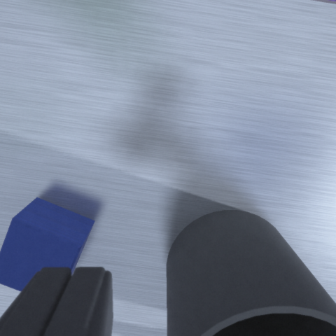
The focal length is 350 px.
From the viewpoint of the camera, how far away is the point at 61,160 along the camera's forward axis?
23.0 cm

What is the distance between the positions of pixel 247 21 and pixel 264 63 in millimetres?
27

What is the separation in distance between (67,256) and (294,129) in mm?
160

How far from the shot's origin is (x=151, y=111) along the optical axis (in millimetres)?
223

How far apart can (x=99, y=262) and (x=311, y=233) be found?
0.488 feet

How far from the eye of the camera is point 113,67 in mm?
217

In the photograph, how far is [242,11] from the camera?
211mm

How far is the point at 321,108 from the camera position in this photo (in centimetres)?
22.4

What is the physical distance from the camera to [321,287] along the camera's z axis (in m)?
0.166

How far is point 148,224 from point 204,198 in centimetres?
4.2

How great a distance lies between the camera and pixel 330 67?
219 millimetres

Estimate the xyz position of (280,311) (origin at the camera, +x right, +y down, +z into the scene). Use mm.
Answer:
(43, 54, 134)

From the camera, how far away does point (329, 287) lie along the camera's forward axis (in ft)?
0.827

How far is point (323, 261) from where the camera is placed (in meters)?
0.248

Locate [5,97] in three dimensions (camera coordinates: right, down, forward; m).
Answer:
(-0.103, -0.044, 0.220)

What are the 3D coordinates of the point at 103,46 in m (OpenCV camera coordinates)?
(-0.040, -0.074, 0.214)
